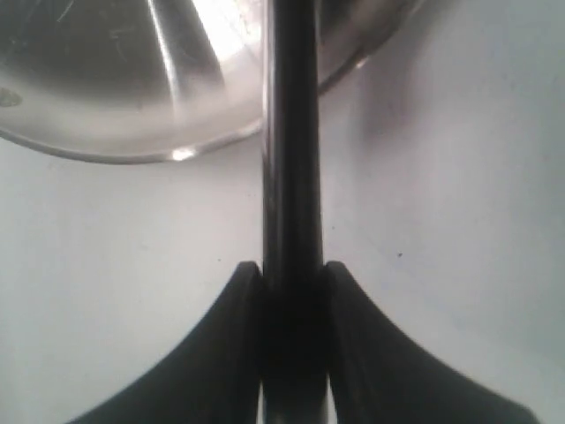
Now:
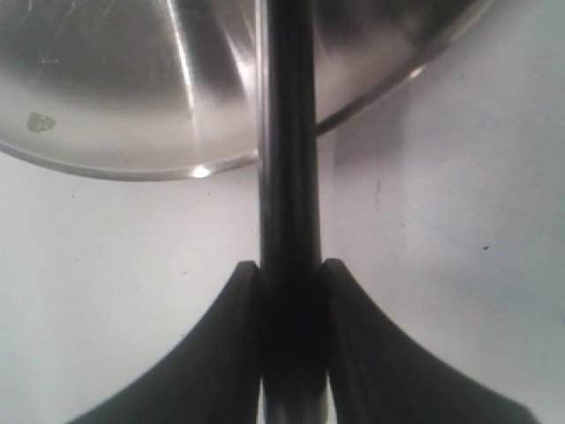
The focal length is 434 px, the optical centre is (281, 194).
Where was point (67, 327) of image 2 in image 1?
[32, 285]
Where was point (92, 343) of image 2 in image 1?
[53, 302]
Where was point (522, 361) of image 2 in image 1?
hidden
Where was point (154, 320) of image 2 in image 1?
[108, 288]
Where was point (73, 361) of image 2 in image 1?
[36, 316]
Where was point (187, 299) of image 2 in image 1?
[139, 273]
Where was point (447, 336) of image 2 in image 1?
hidden
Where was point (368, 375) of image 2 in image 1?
on the gripper
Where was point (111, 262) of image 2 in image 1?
[73, 233]
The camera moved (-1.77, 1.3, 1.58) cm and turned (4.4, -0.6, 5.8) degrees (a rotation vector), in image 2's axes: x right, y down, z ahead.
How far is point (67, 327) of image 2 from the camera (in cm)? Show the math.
Same point in image 1: (32, 285)
Lens distortion: small
With the camera's turn undone = (32, 285) rotated by (-4.4, 0.6, -5.8) degrees = (45, 345)
Disparity in x = 45 - 67 = -22 px
Pixels from centre = 45 - 281 = -236 px
Depth = (focal length * move right - pixels from centre * move ahead) / disparity = (434 * (-1.77) - (-236) * 1.58) / (-22) = (-768.18 - (-372.88)) / (-22) = -395.3 / (-22) = 18.0 cm
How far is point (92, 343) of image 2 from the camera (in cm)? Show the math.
Same point in image 1: (53, 302)
Lens distortion: small
With the camera's turn undone = (53, 302) rotated by (-4.4, 0.6, -5.8) degrees = (67, 360)
Disparity in x = 67 - 92 = -25 px
Pixels from centre = 67 - 281 = -214 px
Depth = (focal length * move right - pixels from centre * move ahead) / disparity = (434 * (-1.77) - (-214) * 1.58) / (-25) = (-768.18 - (-338.12)) / (-25) = -430.06 / (-25) = 17.2 cm
